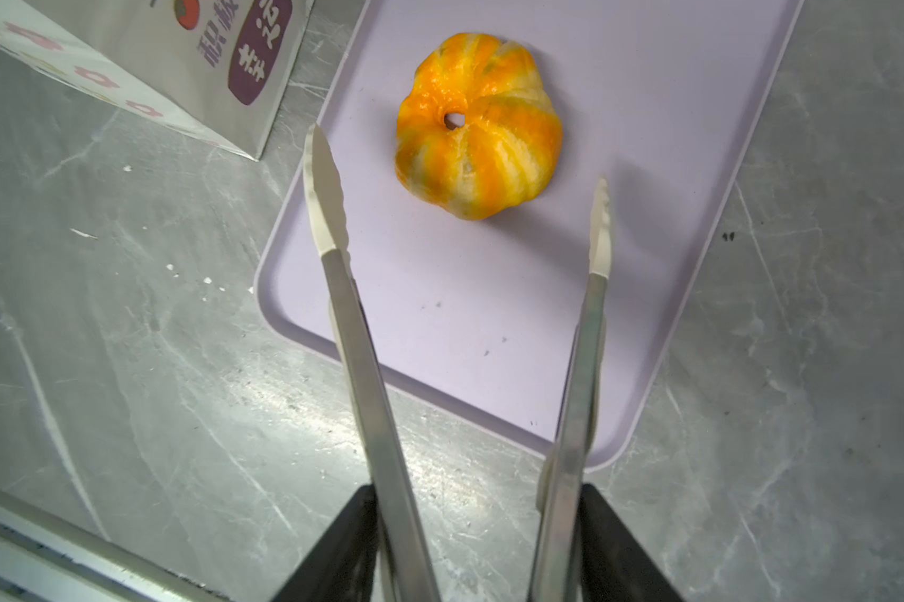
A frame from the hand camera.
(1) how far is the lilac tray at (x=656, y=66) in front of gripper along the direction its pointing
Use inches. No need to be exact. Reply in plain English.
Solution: Moving straight along its axis, the tool tip reaches the level of the lilac tray at (x=656, y=66) after 9in.
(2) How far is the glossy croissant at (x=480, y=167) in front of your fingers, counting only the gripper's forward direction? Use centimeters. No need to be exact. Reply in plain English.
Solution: The approach-axis offset between the TCP and the glossy croissant at (x=480, y=167) is 15cm.
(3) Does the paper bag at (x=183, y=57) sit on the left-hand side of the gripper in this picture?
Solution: Yes.
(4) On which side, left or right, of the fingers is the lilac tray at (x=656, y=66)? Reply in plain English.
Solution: The lilac tray at (x=656, y=66) is positioned to the gripper's right.
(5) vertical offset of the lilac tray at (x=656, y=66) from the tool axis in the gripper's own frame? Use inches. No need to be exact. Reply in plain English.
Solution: The gripper's vertical error to the lilac tray at (x=656, y=66), expressed in its own frame, is 4in up.
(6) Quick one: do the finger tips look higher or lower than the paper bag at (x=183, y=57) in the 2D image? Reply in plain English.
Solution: In the 2D image, the finger tips appear lower than the paper bag at (x=183, y=57).
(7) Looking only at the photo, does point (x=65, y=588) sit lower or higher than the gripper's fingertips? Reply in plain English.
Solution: In the photo, point (x=65, y=588) appears lower than the gripper's fingertips.
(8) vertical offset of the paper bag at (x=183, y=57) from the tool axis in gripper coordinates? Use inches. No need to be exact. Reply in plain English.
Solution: In the tool frame, the vertical correction needed to align with the paper bag at (x=183, y=57) is 4in up.
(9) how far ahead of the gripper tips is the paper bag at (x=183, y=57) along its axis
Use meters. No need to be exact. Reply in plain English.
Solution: Along where the gripper points, the separation between its tips and the paper bag at (x=183, y=57) is 0.14m.
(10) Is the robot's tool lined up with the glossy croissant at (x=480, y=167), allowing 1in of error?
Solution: No.
